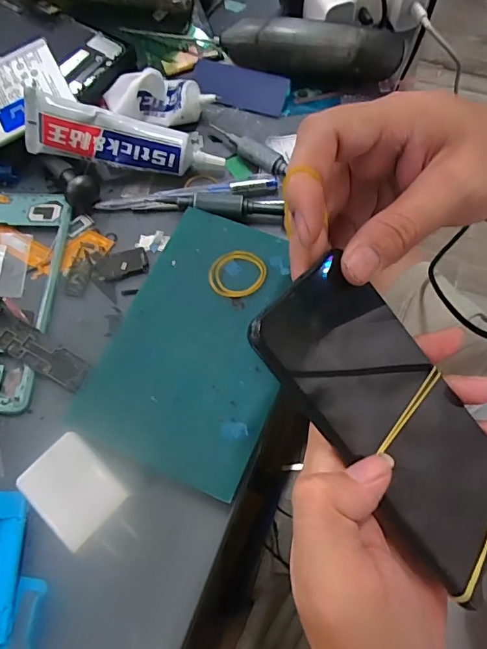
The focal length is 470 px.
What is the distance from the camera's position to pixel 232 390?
27.1 cm

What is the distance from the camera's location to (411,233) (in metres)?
0.216

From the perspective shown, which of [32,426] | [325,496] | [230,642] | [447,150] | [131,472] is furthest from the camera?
[230,642]

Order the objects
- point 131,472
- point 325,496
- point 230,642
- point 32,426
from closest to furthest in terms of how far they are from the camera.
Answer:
point 325,496 → point 131,472 → point 32,426 → point 230,642

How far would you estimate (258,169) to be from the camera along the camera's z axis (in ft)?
1.158

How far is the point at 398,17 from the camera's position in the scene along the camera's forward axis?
1.323ft

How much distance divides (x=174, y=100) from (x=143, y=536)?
0.319 metres

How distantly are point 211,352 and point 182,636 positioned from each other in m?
0.150

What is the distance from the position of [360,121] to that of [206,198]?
0.480ft

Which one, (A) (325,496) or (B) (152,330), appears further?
(B) (152,330)

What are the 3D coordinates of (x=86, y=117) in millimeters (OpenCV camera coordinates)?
(-111, -146, 328)

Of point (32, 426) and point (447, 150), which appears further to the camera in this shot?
point (32, 426)

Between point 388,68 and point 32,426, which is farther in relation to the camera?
point 388,68

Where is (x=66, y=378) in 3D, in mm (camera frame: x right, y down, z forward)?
(-110, 34, 290)

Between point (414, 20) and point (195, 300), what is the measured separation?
326 millimetres

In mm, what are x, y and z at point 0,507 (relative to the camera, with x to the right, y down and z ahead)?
(-132, 99, 252)

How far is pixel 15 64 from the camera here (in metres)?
0.347

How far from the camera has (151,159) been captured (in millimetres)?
338

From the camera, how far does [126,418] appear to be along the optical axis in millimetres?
266

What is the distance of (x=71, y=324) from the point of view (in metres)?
0.306

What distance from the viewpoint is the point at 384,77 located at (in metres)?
0.373

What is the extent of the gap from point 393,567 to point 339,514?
32 mm
